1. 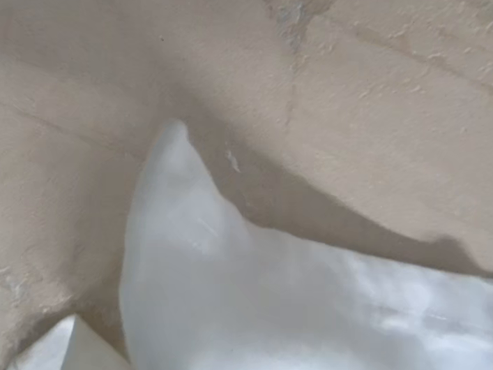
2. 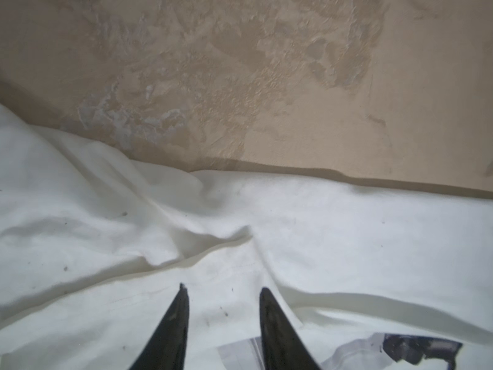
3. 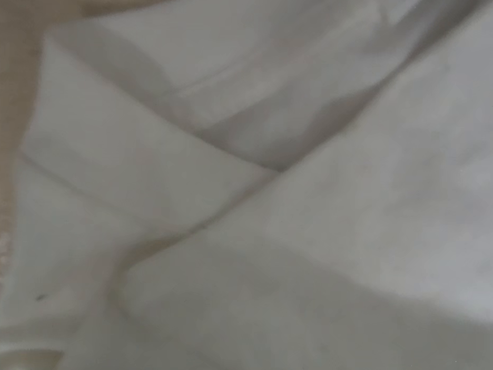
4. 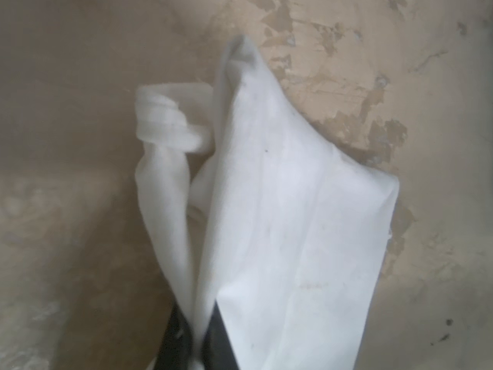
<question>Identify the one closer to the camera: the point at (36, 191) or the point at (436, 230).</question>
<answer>the point at (36, 191)</answer>
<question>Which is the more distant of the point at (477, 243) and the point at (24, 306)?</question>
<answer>the point at (477, 243)</answer>
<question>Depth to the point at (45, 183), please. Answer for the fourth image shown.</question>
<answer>approx. 11.6 cm</answer>
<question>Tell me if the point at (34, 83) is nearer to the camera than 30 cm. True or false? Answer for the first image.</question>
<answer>true</answer>
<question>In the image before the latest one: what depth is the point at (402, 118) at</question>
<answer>approx. 8.3 cm</answer>
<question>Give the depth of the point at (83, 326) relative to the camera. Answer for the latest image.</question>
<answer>approx. 13.7 cm</answer>
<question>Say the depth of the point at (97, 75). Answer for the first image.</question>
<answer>approx. 16.2 cm</answer>
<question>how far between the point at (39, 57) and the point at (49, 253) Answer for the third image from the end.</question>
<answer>approx. 11.7 cm</answer>
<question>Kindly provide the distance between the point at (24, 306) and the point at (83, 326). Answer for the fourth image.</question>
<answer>approx. 3.3 cm</answer>
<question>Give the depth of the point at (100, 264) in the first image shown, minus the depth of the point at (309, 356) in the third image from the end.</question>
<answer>10.4 cm</answer>
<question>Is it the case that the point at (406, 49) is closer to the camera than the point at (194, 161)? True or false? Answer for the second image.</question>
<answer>false</answer>
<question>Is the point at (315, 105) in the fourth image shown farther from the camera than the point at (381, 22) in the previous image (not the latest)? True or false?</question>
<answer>true</answer>
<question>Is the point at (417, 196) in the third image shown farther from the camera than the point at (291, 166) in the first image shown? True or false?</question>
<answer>false</answer>
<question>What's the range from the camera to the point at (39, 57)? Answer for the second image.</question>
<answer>approx. 10.8 cm</answer>
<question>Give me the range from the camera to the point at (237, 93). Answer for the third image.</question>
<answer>approx. 8.8 cm</answer>
